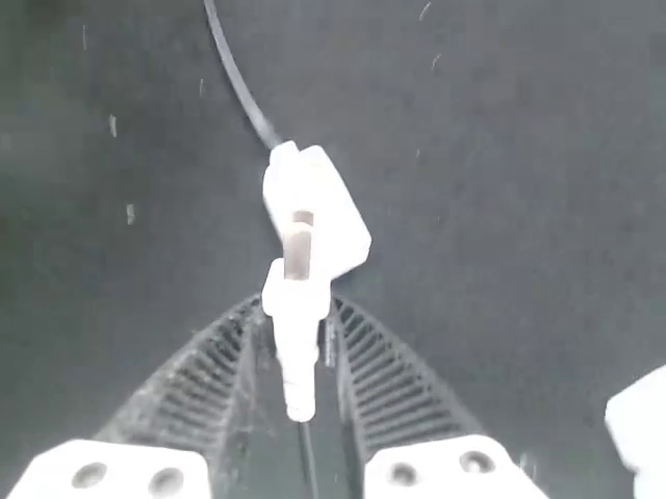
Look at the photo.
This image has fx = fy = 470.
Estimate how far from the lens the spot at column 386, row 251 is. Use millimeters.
218 mm.
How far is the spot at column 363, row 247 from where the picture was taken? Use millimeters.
208 mm.
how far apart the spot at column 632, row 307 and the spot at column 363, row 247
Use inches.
6 in.
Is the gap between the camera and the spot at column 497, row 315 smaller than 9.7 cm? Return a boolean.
False
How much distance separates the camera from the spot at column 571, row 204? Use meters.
0.24 m.
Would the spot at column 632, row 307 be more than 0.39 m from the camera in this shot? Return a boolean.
False
